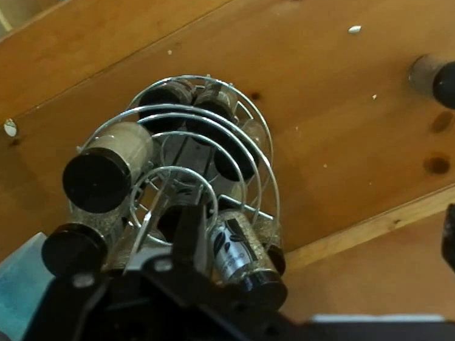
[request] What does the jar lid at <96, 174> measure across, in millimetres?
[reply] 44 millimetres
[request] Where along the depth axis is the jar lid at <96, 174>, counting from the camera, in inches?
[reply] 10.9 inches
